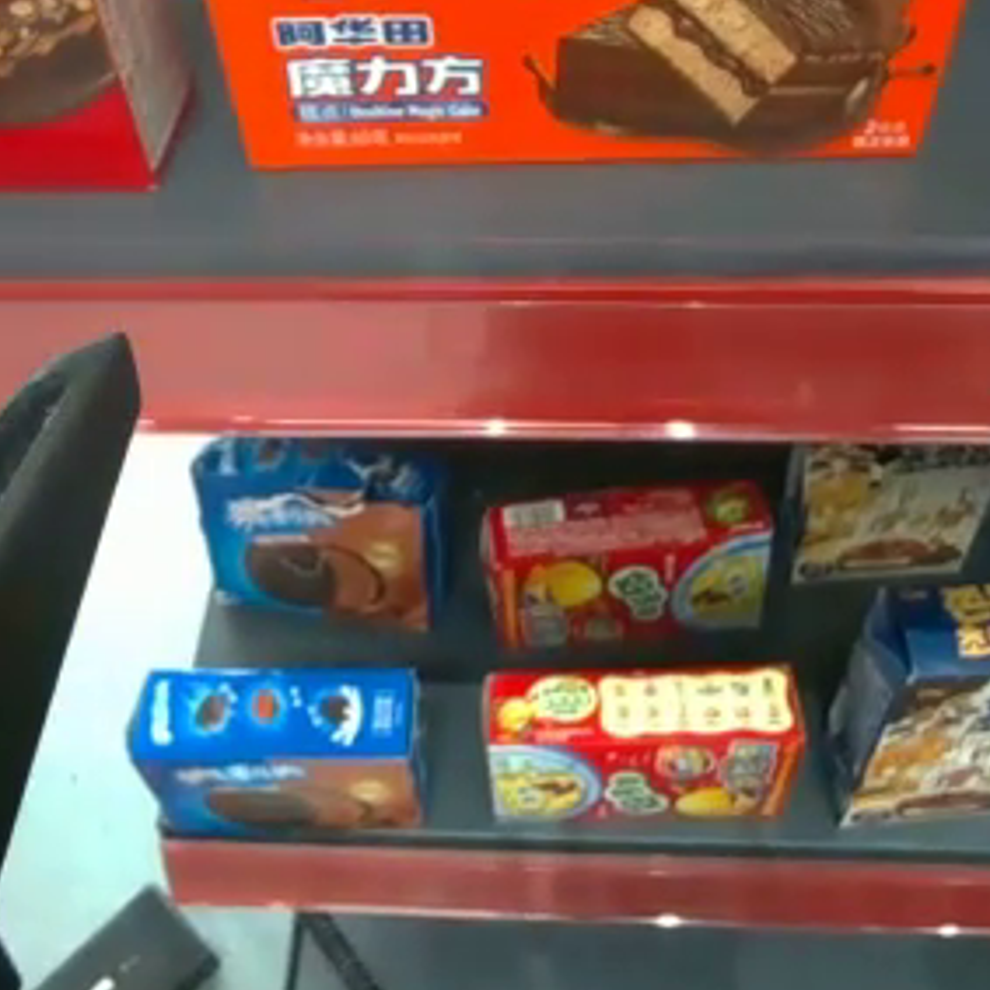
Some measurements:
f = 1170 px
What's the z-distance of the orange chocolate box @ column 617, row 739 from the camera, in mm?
539 mm.
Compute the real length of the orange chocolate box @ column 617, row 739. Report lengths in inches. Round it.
6 in.
